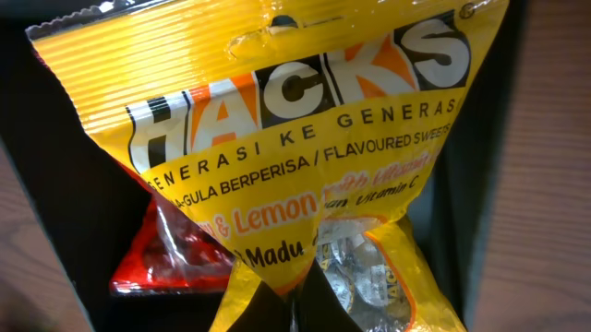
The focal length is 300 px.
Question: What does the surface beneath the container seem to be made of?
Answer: It looks like brown wood or a wood-effect material.

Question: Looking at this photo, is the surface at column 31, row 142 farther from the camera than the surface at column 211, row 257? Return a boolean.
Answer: false

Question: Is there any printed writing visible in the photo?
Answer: Yes, there is.

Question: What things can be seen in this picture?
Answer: A yellow Hacks sweets packet, a red packet, a black container, a brown surface and dark gripper tips.

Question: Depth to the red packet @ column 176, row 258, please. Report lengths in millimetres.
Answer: 171 mm

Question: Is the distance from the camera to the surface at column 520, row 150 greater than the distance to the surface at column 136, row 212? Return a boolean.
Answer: false

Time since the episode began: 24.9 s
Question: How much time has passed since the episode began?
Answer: 24.9 s

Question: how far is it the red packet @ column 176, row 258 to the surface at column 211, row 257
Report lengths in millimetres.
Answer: 20 mm

